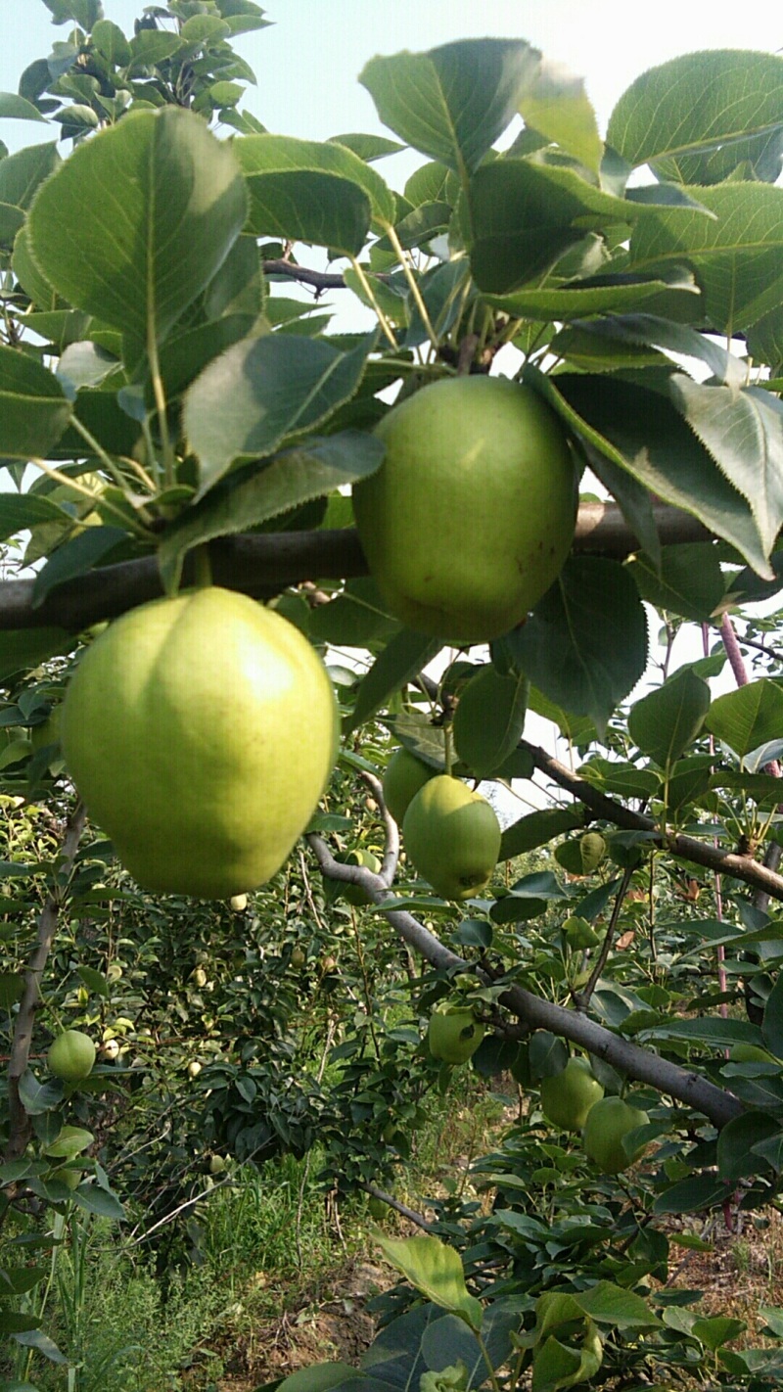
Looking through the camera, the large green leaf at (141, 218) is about 45.8 cm away.
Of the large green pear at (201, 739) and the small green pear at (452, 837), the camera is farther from the small green pear.
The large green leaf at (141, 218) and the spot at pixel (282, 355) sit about 6.7 cm from each other.
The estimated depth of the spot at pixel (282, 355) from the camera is 45.1 cm.
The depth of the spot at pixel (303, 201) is 50.2 cm.
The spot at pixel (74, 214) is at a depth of 45.6 cm.
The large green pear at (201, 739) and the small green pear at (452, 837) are 43.0 cm apart.
